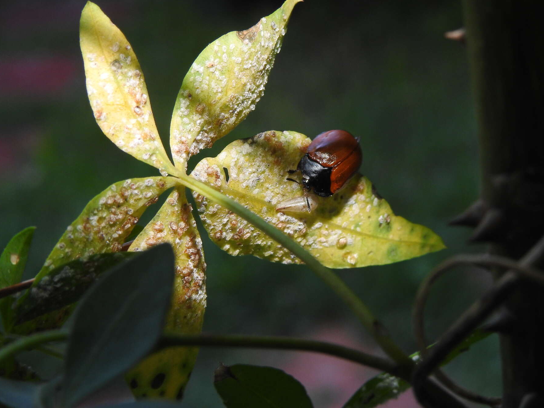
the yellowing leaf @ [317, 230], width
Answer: 2.3 cm
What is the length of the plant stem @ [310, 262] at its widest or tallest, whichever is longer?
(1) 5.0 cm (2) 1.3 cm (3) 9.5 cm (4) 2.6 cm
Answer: 1
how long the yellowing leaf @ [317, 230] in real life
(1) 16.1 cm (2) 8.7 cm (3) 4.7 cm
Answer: 3
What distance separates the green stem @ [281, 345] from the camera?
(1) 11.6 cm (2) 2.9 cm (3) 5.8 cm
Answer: 1
